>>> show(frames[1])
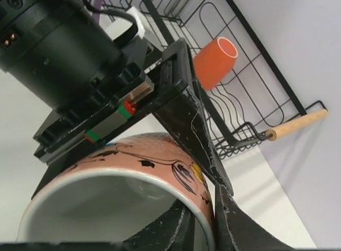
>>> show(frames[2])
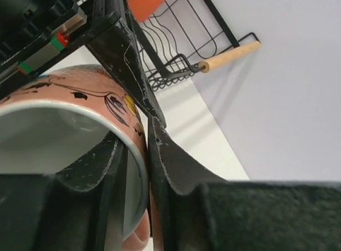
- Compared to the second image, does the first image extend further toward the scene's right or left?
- left
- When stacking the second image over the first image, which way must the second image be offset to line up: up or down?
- down
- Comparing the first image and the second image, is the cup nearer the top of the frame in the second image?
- yes
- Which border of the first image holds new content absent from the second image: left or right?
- left
